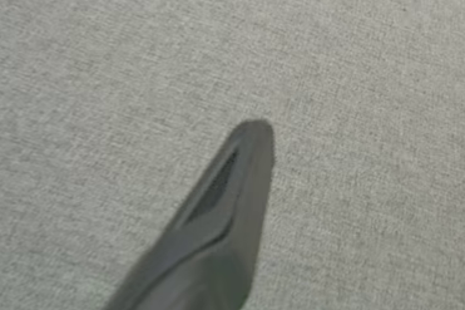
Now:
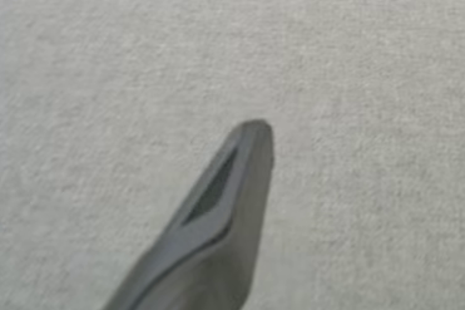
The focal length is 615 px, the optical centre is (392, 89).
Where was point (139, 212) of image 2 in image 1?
[127, 189]
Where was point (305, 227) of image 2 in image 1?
[285, 245]
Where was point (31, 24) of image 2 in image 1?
out of view
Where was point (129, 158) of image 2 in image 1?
[129, 130]
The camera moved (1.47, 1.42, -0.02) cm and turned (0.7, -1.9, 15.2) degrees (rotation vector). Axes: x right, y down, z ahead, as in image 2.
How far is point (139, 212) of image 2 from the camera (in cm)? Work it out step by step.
Same point in image 1: (127, 189)
Lens distortion: small
Corrected for the turn = (127, 189) rotated by (-0.7, 1.9, -15.2) degrees = (186, 258)
Shift in x = 186 - 139 = 47 px
Pixels from centre = 186 - 392 = -206 px
Depth = (focal length · move right - pixels from centre · move ahead) / shift = (615 · 1.47 - (-206) · (-0.02)) / 47 = (904.05 - 4.12) / 47 = 899.93 / 47 = 19.1 cm
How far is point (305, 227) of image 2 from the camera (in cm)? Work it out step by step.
Same point in image 1: (285, 245)
Lens distortion: small
Corrected for the turn = (285, 245) rotated by (-0.7, 1.9, -15.2) degrees = (351, 272)
Shift in x = 351 - 305 = 46 px
Pixels from centre = 351 - 392 = -41 px
Depth = (focal length · move right - pixels from centre · move ahead) / shift = (615 · 1.47 - (-41) · (-0.02)) / 46 = (904.05 - 0.82) / 46 = 903.23 / 46 = 19.6 cm
